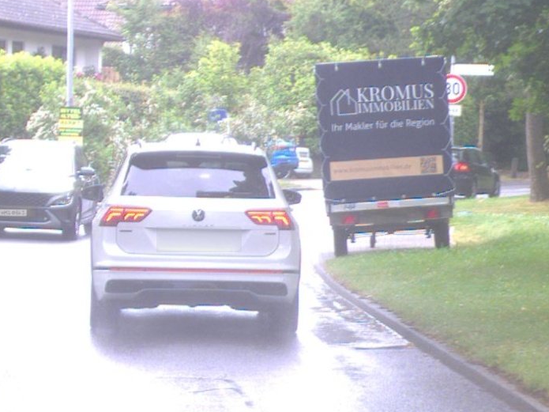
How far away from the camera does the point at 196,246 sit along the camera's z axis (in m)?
22.4

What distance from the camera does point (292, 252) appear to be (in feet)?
73.6

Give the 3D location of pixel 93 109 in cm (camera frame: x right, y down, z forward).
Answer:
(-414, -219, 6229)

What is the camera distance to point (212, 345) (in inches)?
877

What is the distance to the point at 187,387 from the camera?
59.8 feet

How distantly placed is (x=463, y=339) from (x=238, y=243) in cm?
206

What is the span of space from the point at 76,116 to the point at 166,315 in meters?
42.3

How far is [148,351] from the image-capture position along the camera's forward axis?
69.1ft

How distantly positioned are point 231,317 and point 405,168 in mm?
15864

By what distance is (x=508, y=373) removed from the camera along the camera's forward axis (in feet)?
60.9

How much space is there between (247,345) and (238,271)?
1.99 ft

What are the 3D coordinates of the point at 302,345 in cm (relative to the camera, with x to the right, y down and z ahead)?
(23, 116, 2254)

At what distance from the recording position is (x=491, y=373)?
19099mm

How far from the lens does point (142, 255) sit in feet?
73.6

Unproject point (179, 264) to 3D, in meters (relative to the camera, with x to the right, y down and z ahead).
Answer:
(-0.78, 0.48, 22.37)

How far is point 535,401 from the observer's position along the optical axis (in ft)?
54.9
